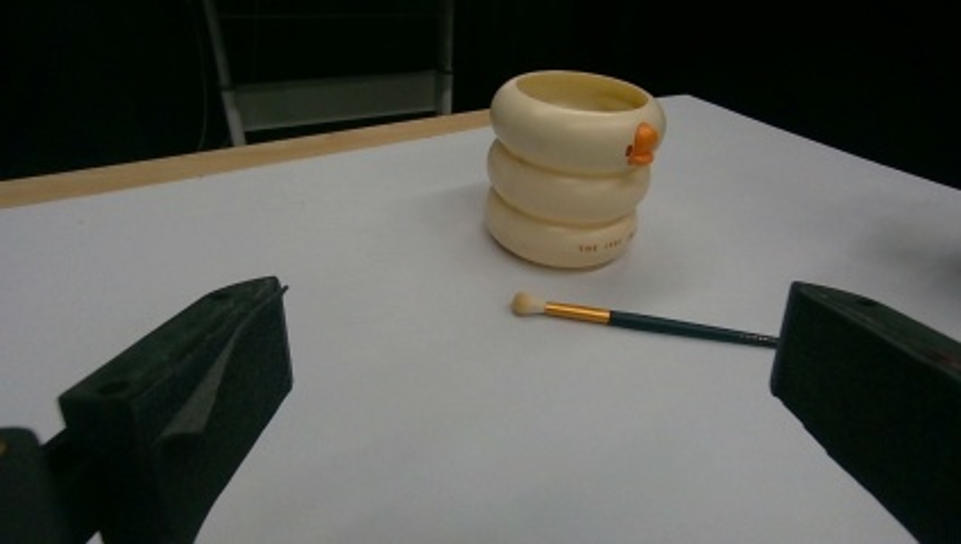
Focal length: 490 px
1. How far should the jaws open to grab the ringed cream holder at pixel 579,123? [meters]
0.094
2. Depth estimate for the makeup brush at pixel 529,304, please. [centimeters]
27.3
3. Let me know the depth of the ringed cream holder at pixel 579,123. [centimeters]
25.6
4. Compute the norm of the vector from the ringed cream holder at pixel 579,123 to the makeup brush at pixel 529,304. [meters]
0.100
